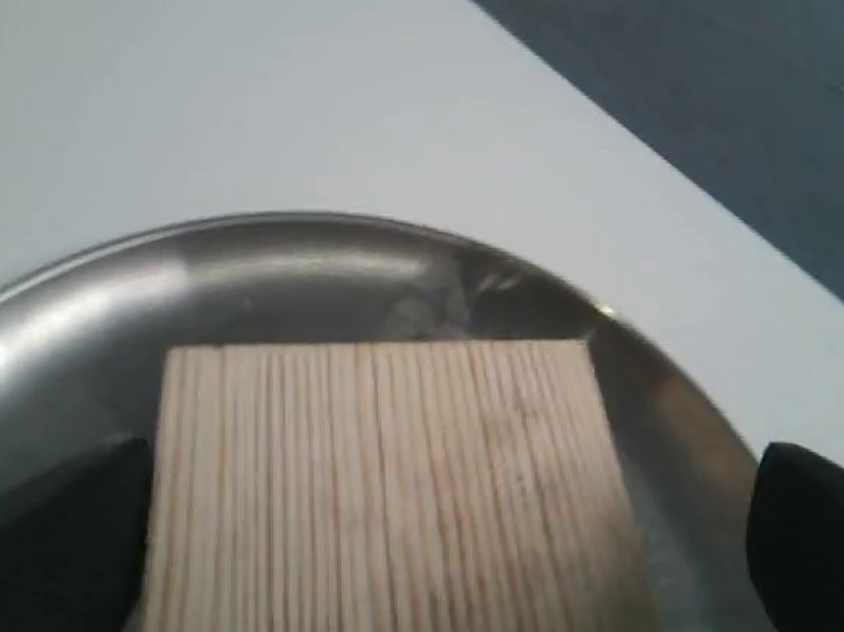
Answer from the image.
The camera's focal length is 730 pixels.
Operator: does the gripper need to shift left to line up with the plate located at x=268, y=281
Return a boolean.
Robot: true
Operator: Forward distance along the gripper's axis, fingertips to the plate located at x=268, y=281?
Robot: Estimated 12.0 cm.
